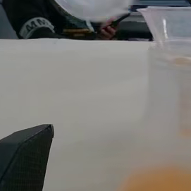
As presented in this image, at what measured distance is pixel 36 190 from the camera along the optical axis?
0.08 m

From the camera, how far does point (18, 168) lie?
2.77 inches

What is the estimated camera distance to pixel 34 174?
80mm

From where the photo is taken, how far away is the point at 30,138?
0.08m

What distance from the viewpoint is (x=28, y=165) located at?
77 mm

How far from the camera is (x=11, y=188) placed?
0.07 meters

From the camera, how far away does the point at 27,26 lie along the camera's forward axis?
91.3 centimetres

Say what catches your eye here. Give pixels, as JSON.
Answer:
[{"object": "bottle", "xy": [185, 154]}]
